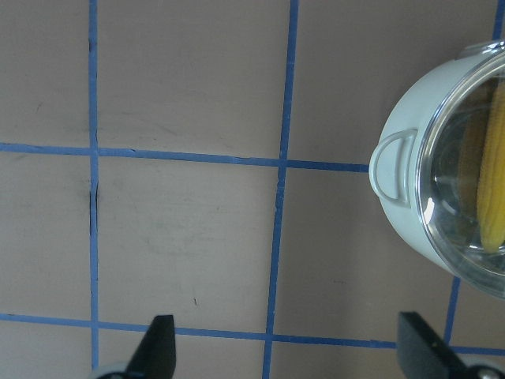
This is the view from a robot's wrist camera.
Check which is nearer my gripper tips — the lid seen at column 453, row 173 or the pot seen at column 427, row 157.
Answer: Nearer: the pot
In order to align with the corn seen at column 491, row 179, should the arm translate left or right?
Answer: The answer is right.
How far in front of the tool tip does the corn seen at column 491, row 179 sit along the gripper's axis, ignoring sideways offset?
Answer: Around 22.3 centimetres to go.
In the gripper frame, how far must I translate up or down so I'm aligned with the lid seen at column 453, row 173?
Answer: It's 5.0 centimetres up.
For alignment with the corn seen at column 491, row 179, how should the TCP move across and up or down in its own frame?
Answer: It's 23.4 centimetres right and 4.6 centimetres up.
